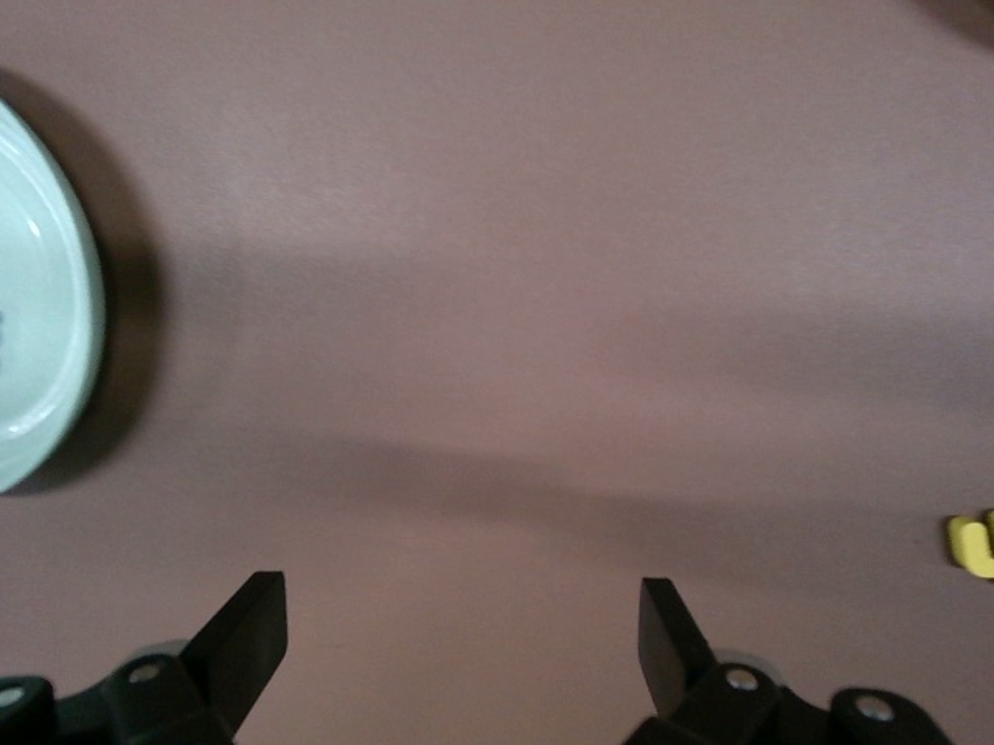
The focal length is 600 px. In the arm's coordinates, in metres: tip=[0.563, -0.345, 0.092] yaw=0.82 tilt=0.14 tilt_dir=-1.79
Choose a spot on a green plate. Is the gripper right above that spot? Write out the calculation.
Green plate: pixel (50, 267)
Spot straight below the gripper: (505, 486)
Gap right in the image ≈ -0.198 m
Gap up in the image ≈ 0.097 m
Image right, in the arm's axes = (cos(yaw), sin(yaw)) = (cos(0.82), sin(0.82)) = (0.682, 0.731)
Image up, in the arm's axes = (-sin(yaw), cos(yaw)) = (-0.731, 0.682)
Move = gap right × image right + gap up × image up = -0.198 × (0.682, 0.731) + 0.097 × (-0.731, 0.682) = (-0.206, -0.079) m
Target = tip + move = (0.563, -0.345) + (-0.206, -0.079) = (0.357, -0.424) m
Length of the move = √((-0.206)² + (-0.079)²) = 0.221 m
Lined up (within 0.02 m)? 0.221 ≥ 0.02, so no
